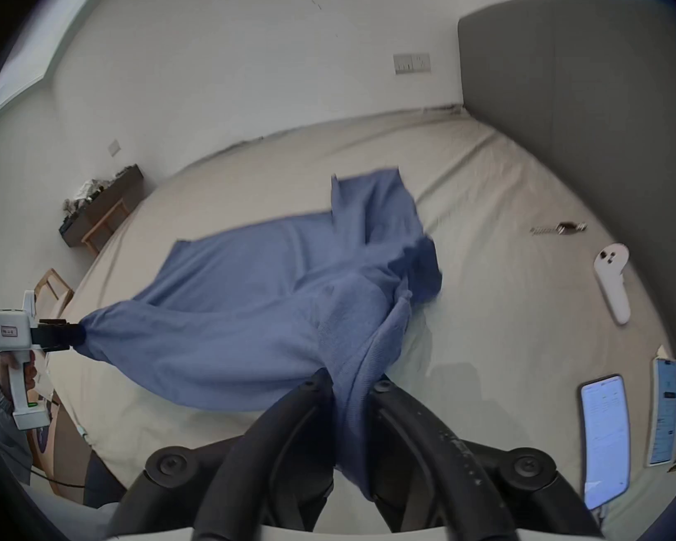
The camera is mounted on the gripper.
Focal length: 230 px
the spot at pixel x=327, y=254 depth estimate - 0.354 meters
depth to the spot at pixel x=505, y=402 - 0.172 meters
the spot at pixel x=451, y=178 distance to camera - 0.451 meters
